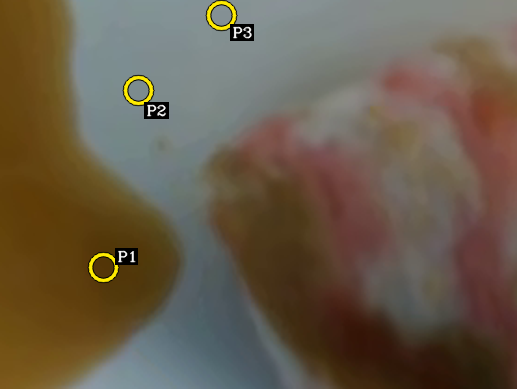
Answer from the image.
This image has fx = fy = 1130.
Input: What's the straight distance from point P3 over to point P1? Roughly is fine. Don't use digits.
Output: four centimetres
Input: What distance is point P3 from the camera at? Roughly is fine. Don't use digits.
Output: fifteen centimetres
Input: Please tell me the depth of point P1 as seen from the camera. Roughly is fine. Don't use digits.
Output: fourteen centimetres
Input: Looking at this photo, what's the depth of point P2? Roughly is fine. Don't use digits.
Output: fourteen centimetres
